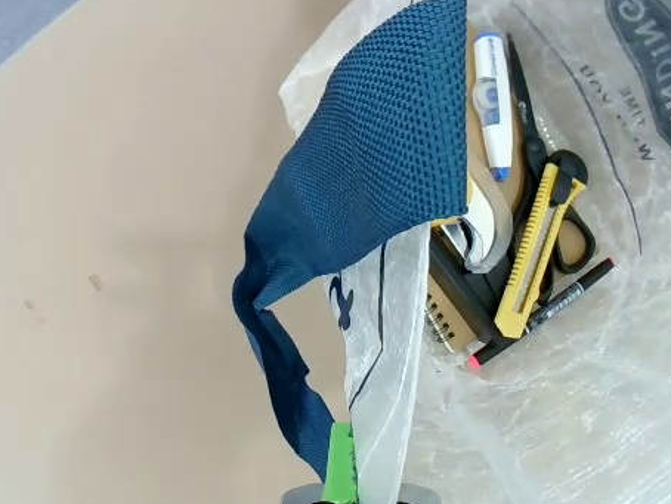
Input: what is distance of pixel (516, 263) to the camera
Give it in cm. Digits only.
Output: 34.8
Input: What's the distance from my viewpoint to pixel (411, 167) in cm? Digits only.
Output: 9.7
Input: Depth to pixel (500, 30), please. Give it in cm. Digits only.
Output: 36.9
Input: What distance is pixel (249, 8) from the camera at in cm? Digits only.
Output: 36.4
